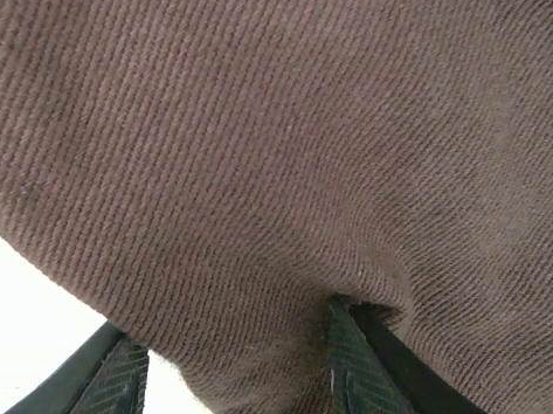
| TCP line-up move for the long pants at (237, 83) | 0.00 m left and 0.05 m up |
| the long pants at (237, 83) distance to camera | 0.07 m |
